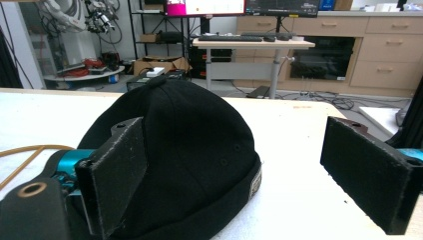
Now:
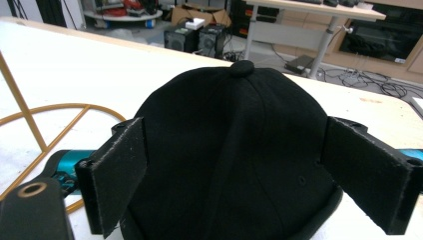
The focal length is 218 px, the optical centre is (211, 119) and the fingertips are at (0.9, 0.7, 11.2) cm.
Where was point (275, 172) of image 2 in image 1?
[199, 157]
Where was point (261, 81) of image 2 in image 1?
[171, 87]
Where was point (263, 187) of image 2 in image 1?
[188, 169]
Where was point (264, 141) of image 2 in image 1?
[181, 131]
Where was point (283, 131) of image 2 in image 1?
[195, 121]
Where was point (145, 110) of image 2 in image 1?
[90, 134]
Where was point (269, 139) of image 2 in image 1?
[185, 129]
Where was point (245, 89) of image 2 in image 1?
[157, 93]
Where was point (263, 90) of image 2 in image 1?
[171, 92]
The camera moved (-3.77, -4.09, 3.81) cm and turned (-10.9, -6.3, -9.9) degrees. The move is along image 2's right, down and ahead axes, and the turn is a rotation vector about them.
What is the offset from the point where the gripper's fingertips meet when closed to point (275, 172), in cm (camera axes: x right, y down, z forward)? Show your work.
In image 1: (199, 157)
Lens distortion: small
Without the rotation = (199, 157) rotated by (10.9, 6.3, 9.9) degrees = (220, 115)
Parallax in y = 115 - 172 = -57 px
Pixels from centre = 115 - 119 = -4 px
Depth = (focal length * move down - pixels from centre * move ahead) / parallax = (218 * (-4.09) - (-4) * 3.81) / (-57) = (-891.62 - (-15.24)) / (-57) = -876.38 / (-57) = 15.4 cm
Right of the camera = (x - centre x) * depth / focal length = (275 - 211) * 15.4 / 218 = 4.5 cm
Down from the camera = (y - centre y) * depth / focal length = (172 - 119) * 15.4 / 218 = 3.7 cm
Offset = (right, down, depth) - fingertips = (4.5, 3.7, 15.4) - (0.9, 0.7, 11.2) = (3.6, 3.0, 4.2) cm
Between the fingers? no
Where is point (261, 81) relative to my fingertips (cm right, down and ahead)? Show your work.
In image 1: (171, 87)
Lens distortion: small
Without the rotation = (171, 87) rotated by (10.9, 6.3, 9.9) degrees = (204, 39)
Parallax in x = 204 - 261 = -57 px
Pixels from centre = 204 - 211 = -7 px
Depth = (focal length * move right - pixels from centre * move ahead) / parallax = (218 * (-3.77) - (-7) * 3.81) / (-57) = (-821.86 - (-26.67)) / (-57) = -795.19 / (-57) = 14.0 cm
Right of the camera = (x - centre x) * depth / focal length = (261 - 211) * 14.0 / 218 = 3.2 cm
Down from the camera = (y - centre y) * depth / focal length = (81 - 119) * 14.0 / 218 = -2.4 cm
Offset = (right, down, depth) - fingertips = (3.2, -2.4, 14.0) - (0.9, 0.7, 11.2) = (2.3, -3.1, 2.8) cm
Between the fingers? no
